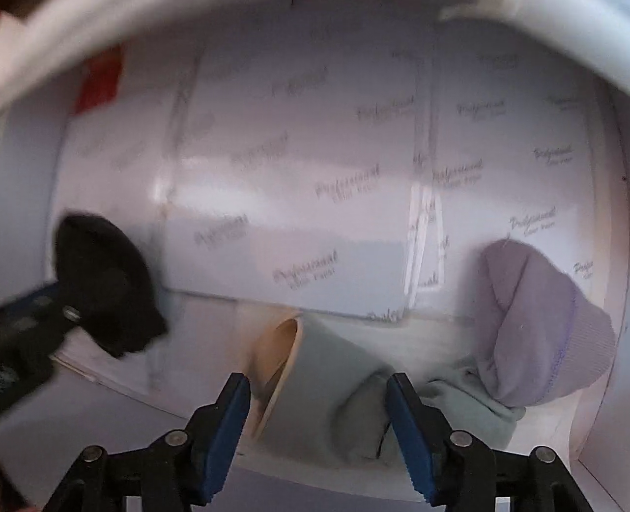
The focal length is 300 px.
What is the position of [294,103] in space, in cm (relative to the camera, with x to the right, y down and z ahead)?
(-1.1, -8.4, 15.1)

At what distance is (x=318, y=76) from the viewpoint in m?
0.150

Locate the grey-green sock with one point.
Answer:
(358, 399)

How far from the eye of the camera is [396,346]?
0.139 m

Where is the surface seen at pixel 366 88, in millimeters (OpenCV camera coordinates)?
(28, -92, 145)

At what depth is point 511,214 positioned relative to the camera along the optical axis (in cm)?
13.1

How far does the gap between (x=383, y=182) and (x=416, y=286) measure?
0.174 feet

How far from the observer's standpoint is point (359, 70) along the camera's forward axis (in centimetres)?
14.6

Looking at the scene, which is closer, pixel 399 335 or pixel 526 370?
pixel 526 370

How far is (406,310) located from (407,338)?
0.014 metres

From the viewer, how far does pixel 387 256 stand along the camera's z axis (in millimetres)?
142

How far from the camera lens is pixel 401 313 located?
140 millimetres

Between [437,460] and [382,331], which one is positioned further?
[382,331]

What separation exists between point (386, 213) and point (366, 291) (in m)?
0.039

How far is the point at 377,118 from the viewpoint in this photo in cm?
14.4

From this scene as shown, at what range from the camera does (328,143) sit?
14.8 centimetres

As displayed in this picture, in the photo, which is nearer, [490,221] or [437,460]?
[437,460]

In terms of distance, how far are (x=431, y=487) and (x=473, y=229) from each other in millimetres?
117
